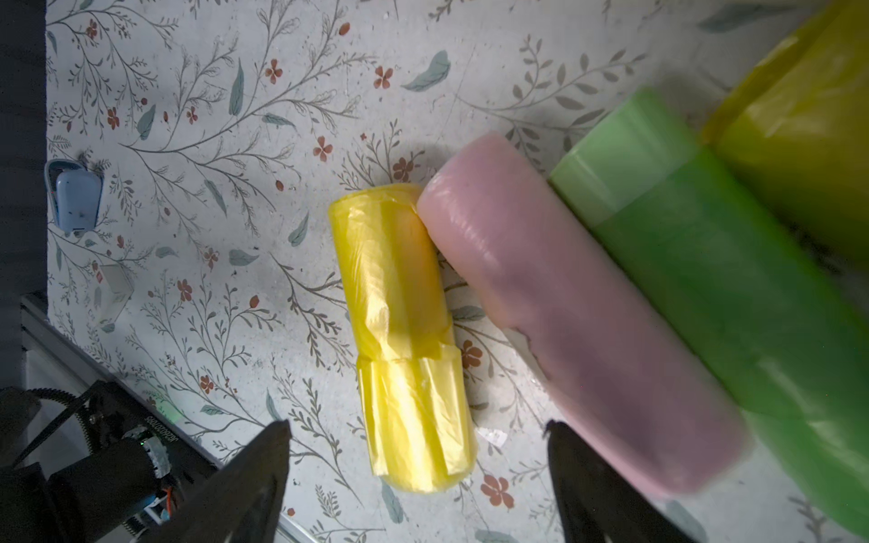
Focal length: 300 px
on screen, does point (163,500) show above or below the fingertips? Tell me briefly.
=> In the image, point (163,500) is below the fingertips.
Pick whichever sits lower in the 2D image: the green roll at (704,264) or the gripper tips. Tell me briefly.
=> The gripper tips are lower in the 2D image.
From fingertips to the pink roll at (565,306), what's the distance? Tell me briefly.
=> 0.066m, roughly.
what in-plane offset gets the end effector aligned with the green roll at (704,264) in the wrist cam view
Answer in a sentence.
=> I'd say 0.092m to the right and 0.044m up.
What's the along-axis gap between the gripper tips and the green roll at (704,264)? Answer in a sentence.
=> It's 0.028m.
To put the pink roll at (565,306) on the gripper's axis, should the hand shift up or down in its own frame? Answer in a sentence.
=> Shift up.
